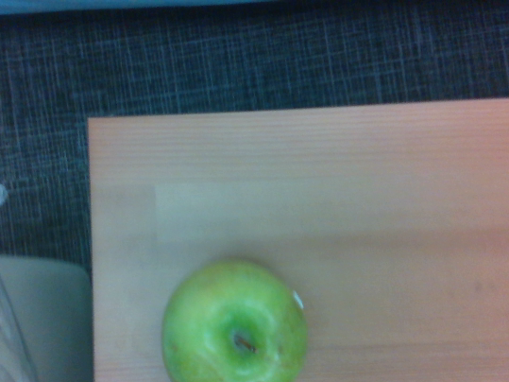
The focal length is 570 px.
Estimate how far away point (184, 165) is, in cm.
32.3
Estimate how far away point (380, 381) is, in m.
0.30
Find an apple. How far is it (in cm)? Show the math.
Position in the image: (234, 326)
Opposite edges: (161, 336), (306, 336)
Span in the image = 306 − 161 = 145 px
True span ≈ 6.7 cm
Depth = focal length × true span / span in the image = 570 × 6.7 / 145 = 26.3 cm
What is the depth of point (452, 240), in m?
0.31
